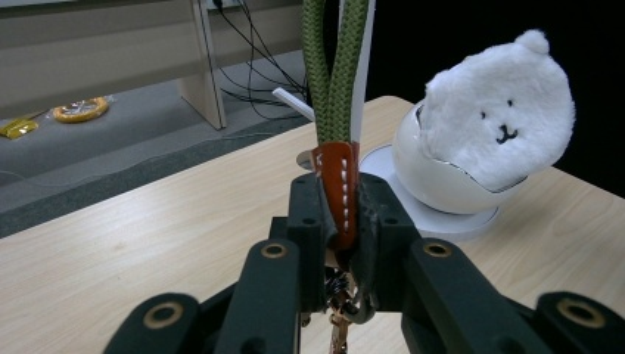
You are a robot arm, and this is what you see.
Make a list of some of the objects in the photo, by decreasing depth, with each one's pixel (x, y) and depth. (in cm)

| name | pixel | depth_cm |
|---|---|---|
| yellow tape roll | [65, 114] | 172.0 |
| yellow plastic package | [24, 124] | 168.3 |
| white egg-shaped bowl | [444, 186] | 29.5 |
| white plush toy | [504, 114] | 29.5 |

